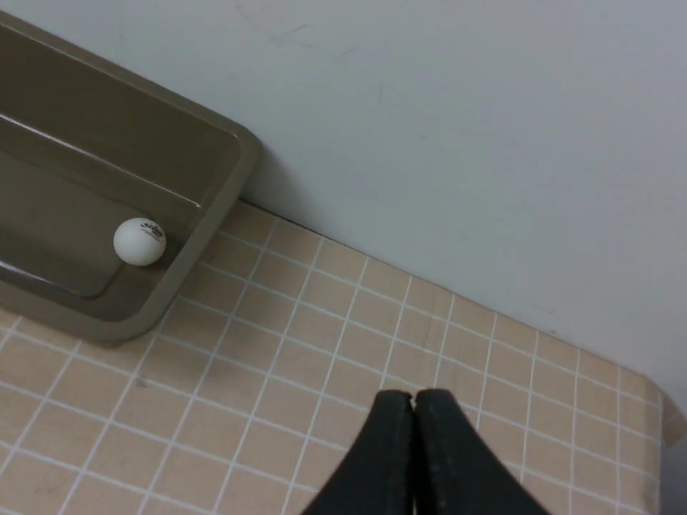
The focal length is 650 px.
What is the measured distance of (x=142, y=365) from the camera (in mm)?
521

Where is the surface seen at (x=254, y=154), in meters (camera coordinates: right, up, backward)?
(-0.074, 0.086, -0.551)

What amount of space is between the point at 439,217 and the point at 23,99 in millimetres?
377

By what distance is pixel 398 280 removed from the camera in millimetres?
636

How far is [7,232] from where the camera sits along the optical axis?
55.0 cm

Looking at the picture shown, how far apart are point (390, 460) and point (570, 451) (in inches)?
21.95

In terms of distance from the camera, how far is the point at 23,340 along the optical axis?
507mm

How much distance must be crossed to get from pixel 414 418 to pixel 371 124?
43.6cm

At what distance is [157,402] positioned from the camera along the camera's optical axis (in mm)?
508

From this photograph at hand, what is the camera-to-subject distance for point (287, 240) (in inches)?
24.54

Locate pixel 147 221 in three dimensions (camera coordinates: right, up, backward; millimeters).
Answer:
(-161, 30, -550)

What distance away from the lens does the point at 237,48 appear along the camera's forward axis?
504 mm

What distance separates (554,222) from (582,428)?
21.1 centimetres

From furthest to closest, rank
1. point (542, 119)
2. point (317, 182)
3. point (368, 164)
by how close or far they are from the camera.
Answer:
point (317, 182) → point (368, 164) → point (542, 119)

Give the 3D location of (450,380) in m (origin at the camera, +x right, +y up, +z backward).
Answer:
(0.098, -0.113, -0.591)

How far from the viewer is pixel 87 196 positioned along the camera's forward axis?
589mm

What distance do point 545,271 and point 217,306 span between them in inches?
11.65

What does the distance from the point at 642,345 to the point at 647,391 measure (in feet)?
0.196

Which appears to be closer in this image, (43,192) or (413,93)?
(413,93)

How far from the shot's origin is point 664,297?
0.564 metres

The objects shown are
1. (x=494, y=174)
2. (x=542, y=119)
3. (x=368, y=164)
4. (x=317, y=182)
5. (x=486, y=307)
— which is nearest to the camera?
(x=542, y=119)

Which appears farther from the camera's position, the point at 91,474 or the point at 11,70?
the point at 11,70

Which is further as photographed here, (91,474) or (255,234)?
(255,234)
